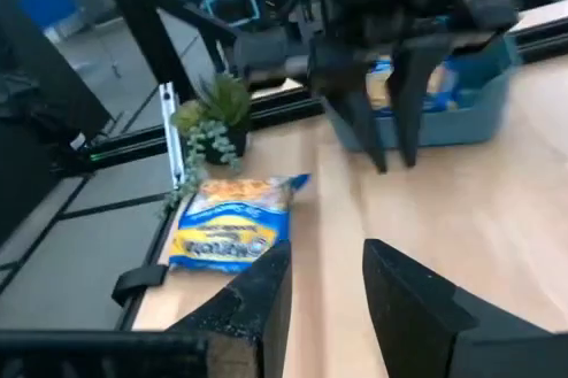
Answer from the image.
Q1. In the camera's view, shifting the gripper which way, right or left, would widen the sideways gap to the orange-and-yellow crinkly plastic Maruchan packet at (x=236, y=217)?
A1. Right

Q2. If the gripper's shell got scuffed by the orange-and-yellow crinkly plastic Maruchan packet at (x=236, y=217), which side, left or right in the camera's view, would the scuff most likely be on?
A2. Left

Q3. What sign is the blue bin at (x=466, y=125)'s horizontal offset from centre if rightward counts as positive, negative or positive?
A3. Positive

